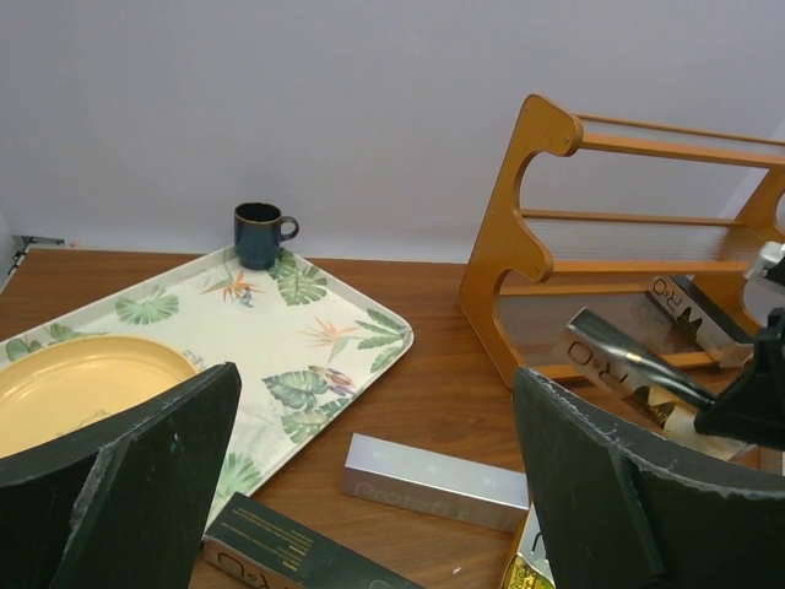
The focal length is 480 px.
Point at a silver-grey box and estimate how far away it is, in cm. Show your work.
Location: (399, 475)
Edge pixels: (430, 513), (443, 454)
Apparent span = √((443 − 430)² + (513 − 454)²) = 60 px
Physical span ≈ 5.4 cm
Distance = focal length × physical span ÷ apparent span = 480 × 5.4 ÷ 60 = 43.2 cm
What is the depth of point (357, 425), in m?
0.509
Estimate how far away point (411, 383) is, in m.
0.572
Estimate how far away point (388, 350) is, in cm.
60.2
